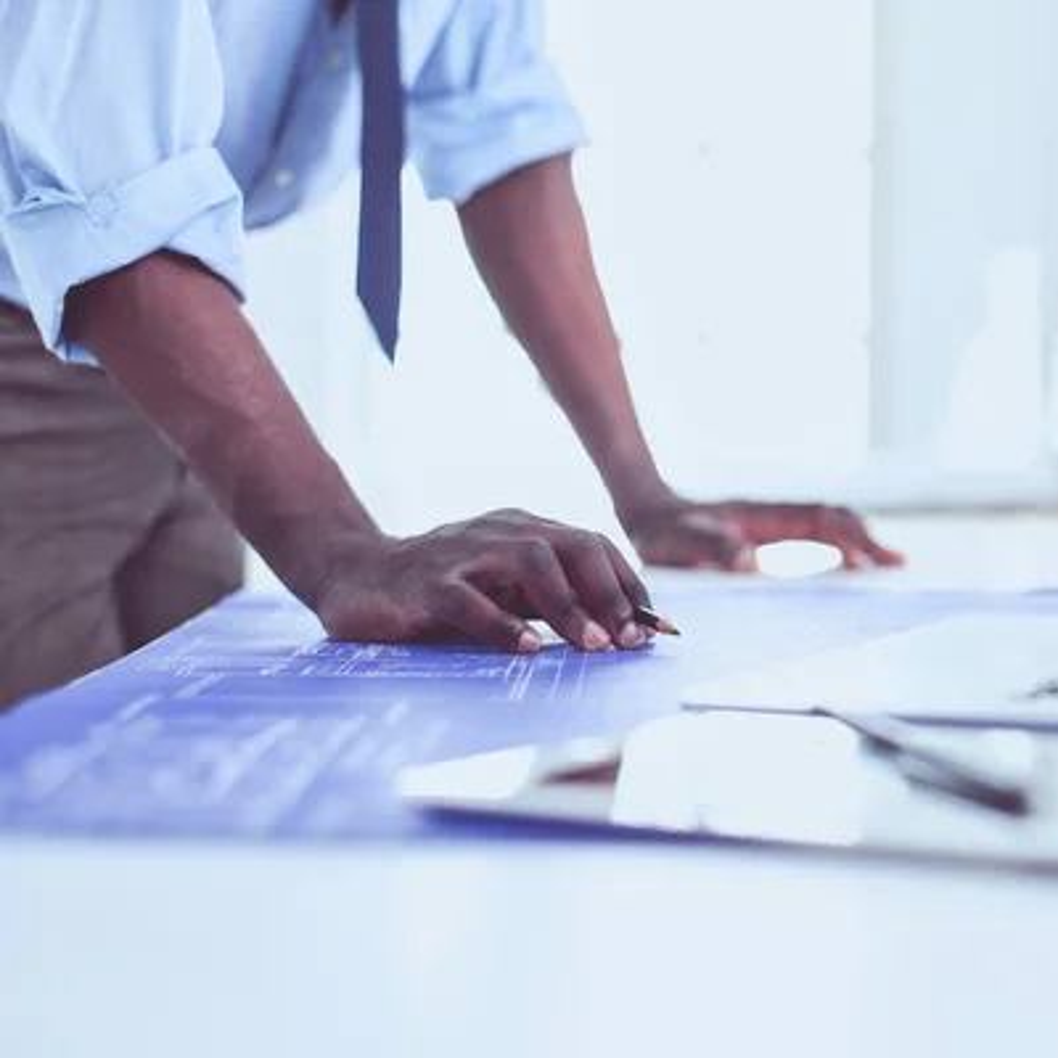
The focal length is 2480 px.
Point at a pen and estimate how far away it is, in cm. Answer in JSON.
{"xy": [935, 765], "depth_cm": 104.0}
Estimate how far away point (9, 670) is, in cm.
177.5
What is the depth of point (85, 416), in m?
1.785
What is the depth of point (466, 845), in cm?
99.7
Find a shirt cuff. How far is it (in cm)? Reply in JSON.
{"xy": [493, 149], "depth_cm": 188.3}
